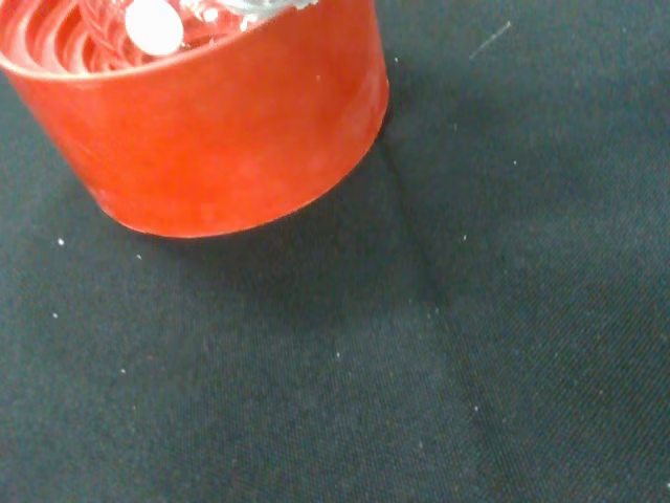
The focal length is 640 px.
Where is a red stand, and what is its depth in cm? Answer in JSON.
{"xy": [220, 126], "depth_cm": 13.8}
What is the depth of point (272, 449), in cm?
12.1
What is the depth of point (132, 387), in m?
0.138
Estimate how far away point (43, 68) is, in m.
0.150
